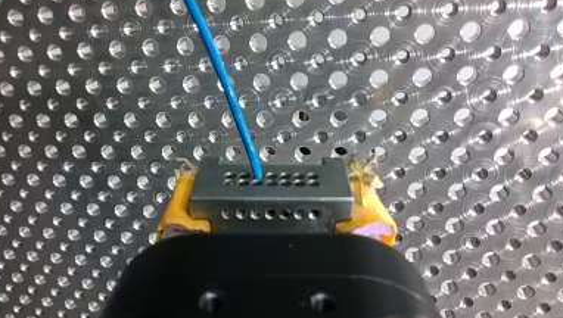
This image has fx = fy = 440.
For this image, determine the depth of the point at (124, 292). Answer in cm.
Around 7.6 centimeters.
Please compute the straight-line distance between the point at (124, 292) and the point at (103, 114). Answer in cm.
Around 20.5 centimeters.
Tell me how far into the scene the point at (547, 237) sits, measured from the camera. Answer in cm.
Around 23.6 centimeters.
Say the depth of the point at (103, 114). Answer in cm.
Around 25.9 centimeters.
dist the point at (186, 121) to the point at (547, 237), in cm?
Around 20.4 centimeters.
